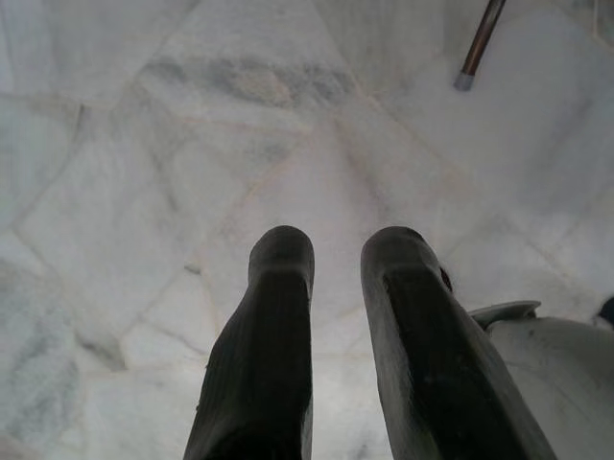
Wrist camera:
What is the Euclidean distance between the point at (469, 232) and the point at (166, 118), in inches? Answer in a sentence.

The real-world distance between the point at (469, 232) and the point at (166, 118) is approximately 20.2 inches.

What is the Euclidean distance between the point at (145, 258) and the point at (403, 189), in inches? Answer in a sentence.

The real-world distance between the point at (145, 258) and the point at (403, 189) is approximately 17.2 inches.

What is the Euclidean distance between the point at (64, 199) and the point at (317, 113), in inches? Answer in a sentence.

The real-world distance between the point at (64, 199) and the point at (317, 113) is approximately 18.2 inches.

What depth would a depth sensor at the camera report for the point at (166, 118), in inches? Answer in a sentence.

The z-distance from the camera to the point at (166, 118) is 25.4 inches.

